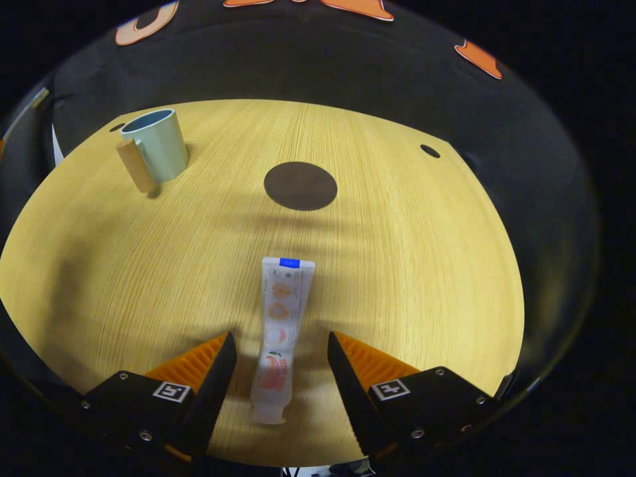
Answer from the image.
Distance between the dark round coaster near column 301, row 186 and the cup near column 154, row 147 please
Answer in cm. 18.2
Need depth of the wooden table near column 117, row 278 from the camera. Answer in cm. 13.2
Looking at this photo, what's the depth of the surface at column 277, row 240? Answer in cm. 19.8
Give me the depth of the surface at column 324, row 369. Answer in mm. 138
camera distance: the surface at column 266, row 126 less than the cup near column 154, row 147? No
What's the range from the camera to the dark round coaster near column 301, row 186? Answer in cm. 24.8
